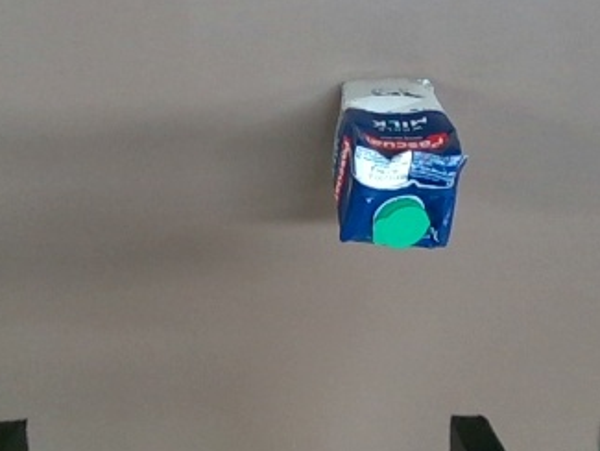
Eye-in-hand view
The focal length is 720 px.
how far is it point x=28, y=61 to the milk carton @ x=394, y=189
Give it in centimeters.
35.6

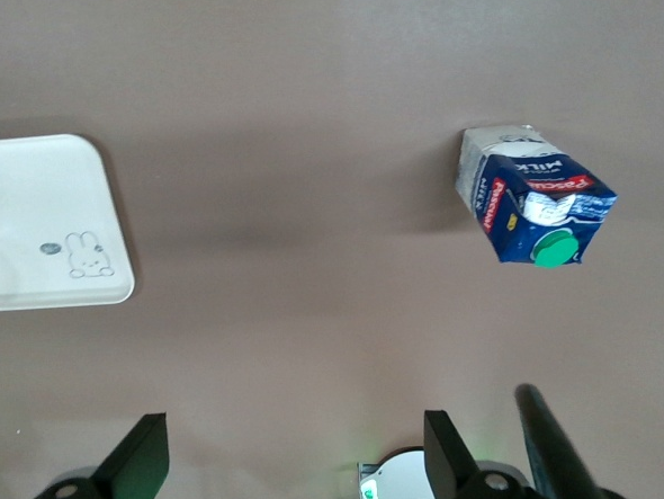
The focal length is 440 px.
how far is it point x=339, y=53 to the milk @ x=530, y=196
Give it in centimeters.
26.4

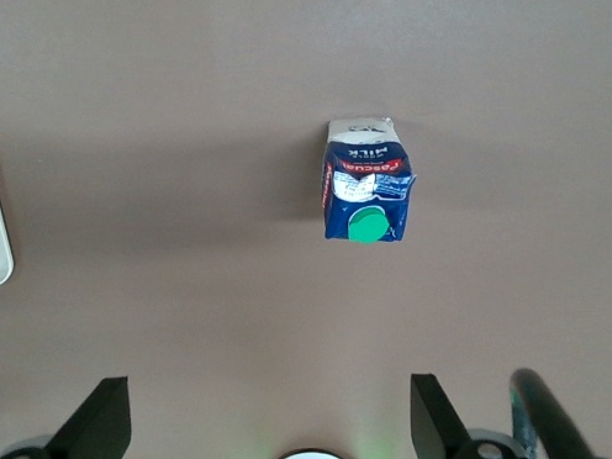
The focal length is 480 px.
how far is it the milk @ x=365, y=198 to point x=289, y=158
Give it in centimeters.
21.6

